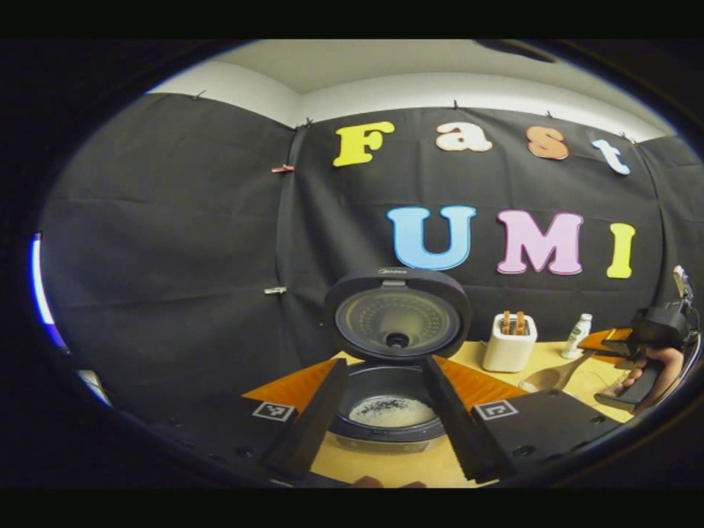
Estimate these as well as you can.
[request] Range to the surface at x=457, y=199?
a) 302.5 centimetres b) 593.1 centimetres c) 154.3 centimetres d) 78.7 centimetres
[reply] d) 78.7 centimetres
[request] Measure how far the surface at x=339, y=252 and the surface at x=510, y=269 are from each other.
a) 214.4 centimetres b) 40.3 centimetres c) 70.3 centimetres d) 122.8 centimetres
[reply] c) 70.3 centimetres
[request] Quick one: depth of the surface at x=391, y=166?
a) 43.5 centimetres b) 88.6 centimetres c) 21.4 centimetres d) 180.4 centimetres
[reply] b) 88.6 centimetres
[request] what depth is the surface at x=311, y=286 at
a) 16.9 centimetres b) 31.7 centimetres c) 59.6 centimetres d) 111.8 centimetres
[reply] d) 111.8 centimetres
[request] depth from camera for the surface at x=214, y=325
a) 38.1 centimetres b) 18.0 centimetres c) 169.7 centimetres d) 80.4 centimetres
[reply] d) 80.4 centimetres
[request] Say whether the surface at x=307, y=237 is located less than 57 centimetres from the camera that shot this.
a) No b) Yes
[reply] a) No
